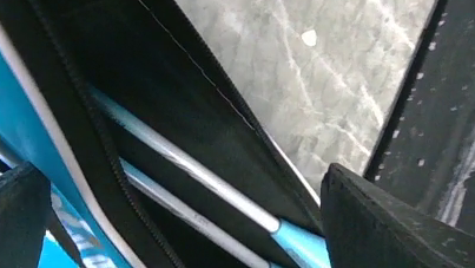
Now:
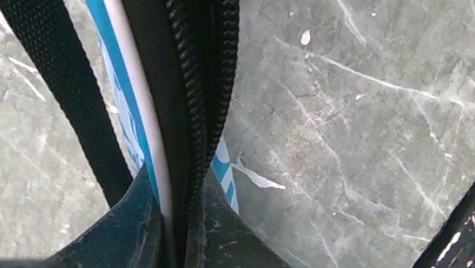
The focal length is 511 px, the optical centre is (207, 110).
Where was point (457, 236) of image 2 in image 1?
out of view
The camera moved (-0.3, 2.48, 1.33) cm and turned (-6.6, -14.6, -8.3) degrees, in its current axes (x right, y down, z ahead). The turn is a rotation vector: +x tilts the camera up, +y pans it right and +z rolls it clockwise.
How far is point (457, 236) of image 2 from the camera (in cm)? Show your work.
Same point in image 1: out of view, so can't triangulate
Depth ≈ 31.4 cm
